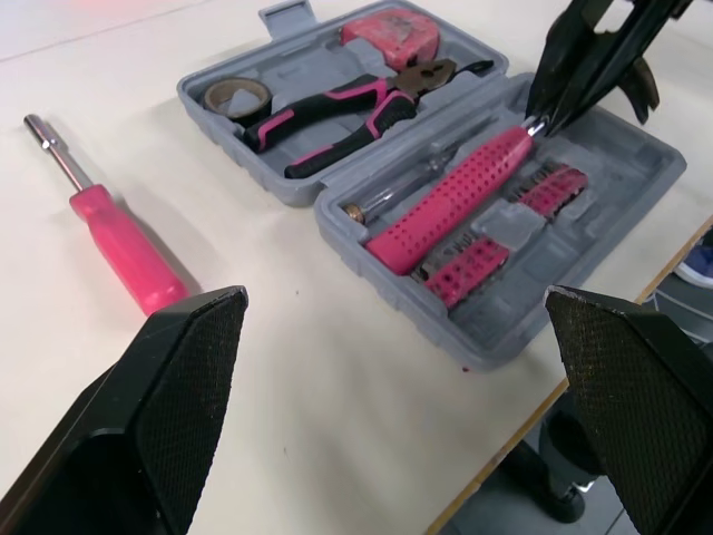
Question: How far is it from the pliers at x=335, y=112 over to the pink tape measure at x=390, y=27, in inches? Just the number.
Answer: 3.8

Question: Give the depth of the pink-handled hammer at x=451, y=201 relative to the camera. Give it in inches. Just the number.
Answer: 8.9

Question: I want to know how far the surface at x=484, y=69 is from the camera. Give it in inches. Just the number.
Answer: 12.1

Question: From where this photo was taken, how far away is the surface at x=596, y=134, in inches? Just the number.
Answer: 10.8

